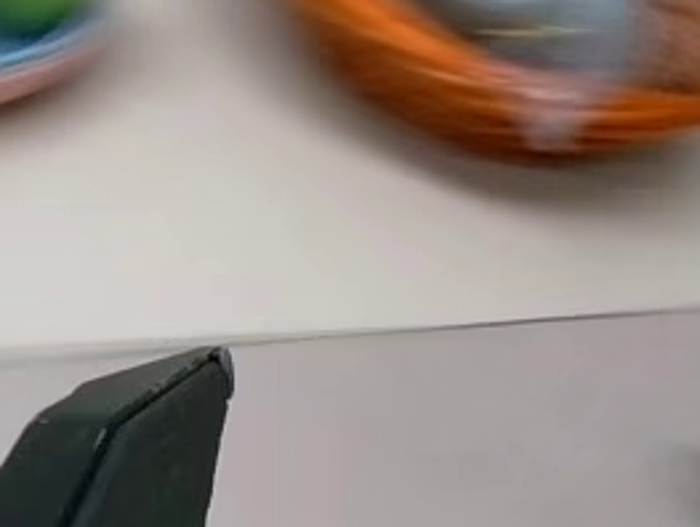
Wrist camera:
> the depth at the surface at (155, 427)?
about 8.2 centimetres
> Checking: how far is the surface at (33, 365) from my camera right now?
about 29.7 centimetres
> I want to know how far the surface at (560, 501) is from the camera.
about 30.1 centimetres
> How far does the surface at (206, 392) lie from the point of view of this shot?
about 9.7 centimetres
> Is the surface at (6, 17) at a shallower depth than the surface at (602, 523)?
no
> From this vantage point, how far off is the surface at (680, 461)?
about 33.2 centimetres
> What is the direct line distance between the surface at (206, 392) and the surface at (560, 501)?
about 22.5 centimetres
